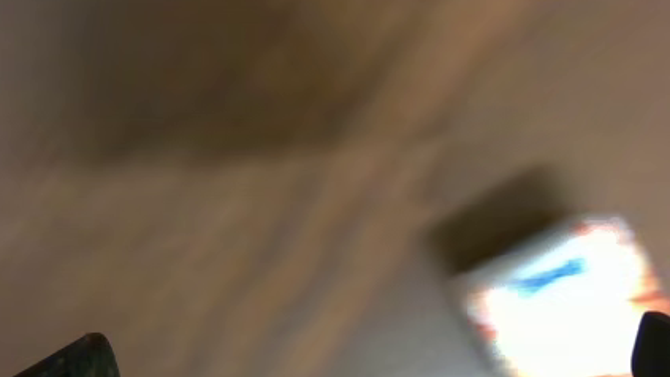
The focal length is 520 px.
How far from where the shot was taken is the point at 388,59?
7.77 inches

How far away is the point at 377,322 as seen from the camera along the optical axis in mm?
194

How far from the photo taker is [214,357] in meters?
0.192

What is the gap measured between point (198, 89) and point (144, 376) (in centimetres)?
10.8

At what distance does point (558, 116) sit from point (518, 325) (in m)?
0.083

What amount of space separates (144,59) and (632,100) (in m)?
0.191

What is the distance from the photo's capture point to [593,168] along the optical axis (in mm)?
198

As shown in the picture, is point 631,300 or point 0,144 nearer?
point 631,300

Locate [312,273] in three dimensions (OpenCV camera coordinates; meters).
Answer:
(-0.008, 0.032, 0.194)

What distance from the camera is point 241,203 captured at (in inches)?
7.64

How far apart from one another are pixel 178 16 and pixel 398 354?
0.152 meters

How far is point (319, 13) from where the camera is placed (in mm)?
198

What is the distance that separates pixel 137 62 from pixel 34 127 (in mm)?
44

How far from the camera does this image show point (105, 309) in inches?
7.55

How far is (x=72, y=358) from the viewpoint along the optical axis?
0.278ft

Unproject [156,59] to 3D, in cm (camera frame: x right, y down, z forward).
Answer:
(-6.7, -4.9, 19.6)

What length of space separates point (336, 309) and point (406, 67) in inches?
3.79

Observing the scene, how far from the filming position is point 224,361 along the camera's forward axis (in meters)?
0.192

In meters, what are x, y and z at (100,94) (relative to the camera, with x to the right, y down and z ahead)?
(-0.087, -0.035, 0.195)

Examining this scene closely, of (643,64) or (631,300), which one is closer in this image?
(631,300)

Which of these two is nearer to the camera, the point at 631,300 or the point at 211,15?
the point at 631,300
